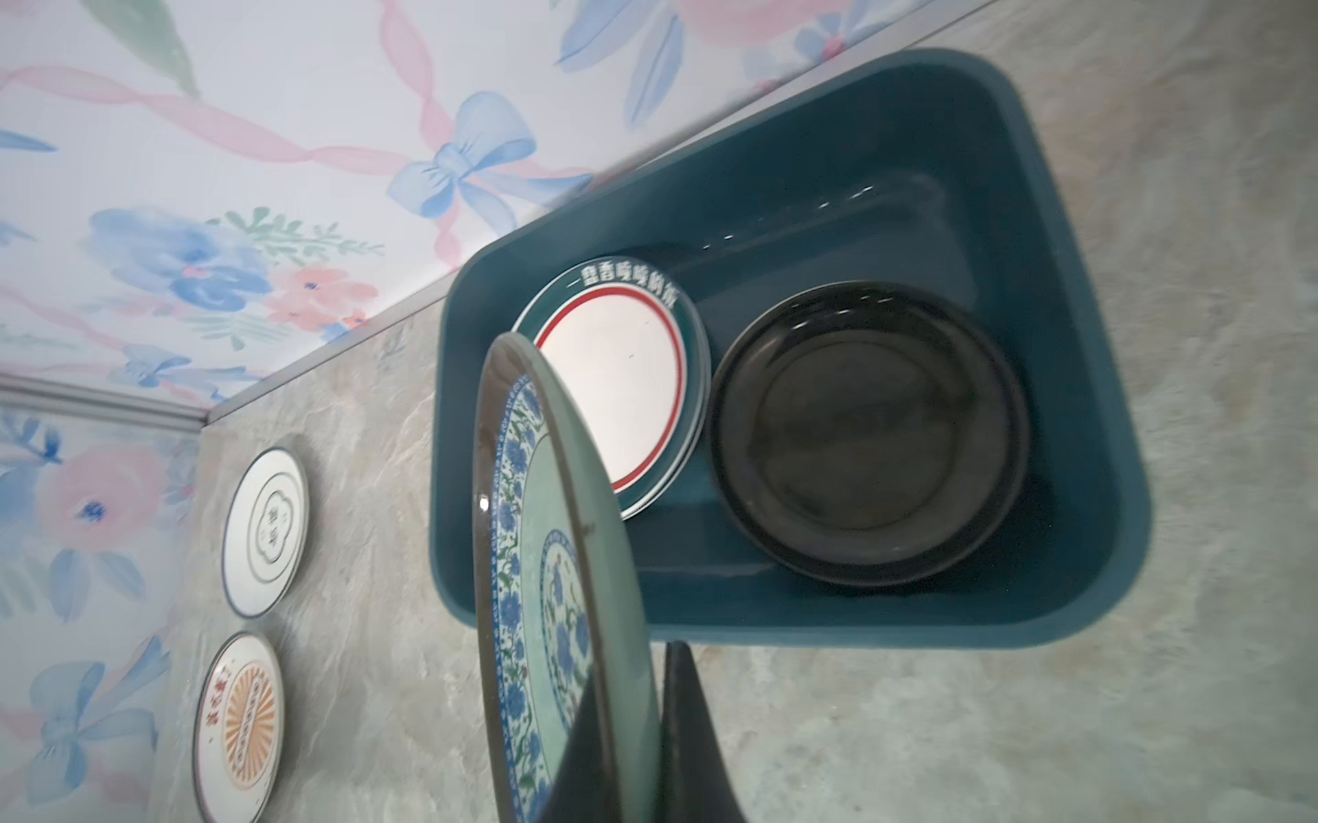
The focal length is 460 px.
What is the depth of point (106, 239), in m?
0.41
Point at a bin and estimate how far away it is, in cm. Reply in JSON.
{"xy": [1071, 356], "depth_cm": 17.4}
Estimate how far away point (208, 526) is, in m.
0.64
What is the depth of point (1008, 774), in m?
0.21
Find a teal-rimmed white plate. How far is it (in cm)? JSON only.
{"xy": [613, 385], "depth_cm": 32.1}
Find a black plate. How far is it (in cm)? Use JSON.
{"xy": [870, 435], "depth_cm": 24.4}
